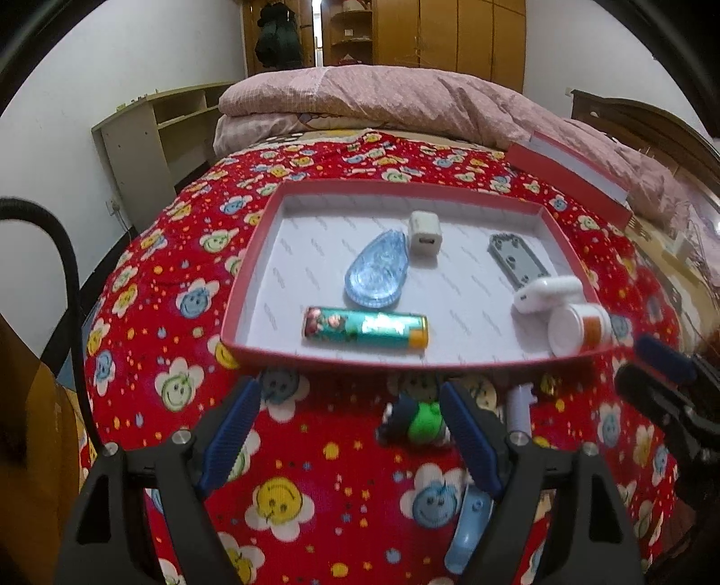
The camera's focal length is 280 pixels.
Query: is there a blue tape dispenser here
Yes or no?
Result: yes
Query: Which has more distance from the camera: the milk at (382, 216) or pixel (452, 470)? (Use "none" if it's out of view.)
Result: none
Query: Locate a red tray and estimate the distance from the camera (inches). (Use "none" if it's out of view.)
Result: (404, 189), 10 in
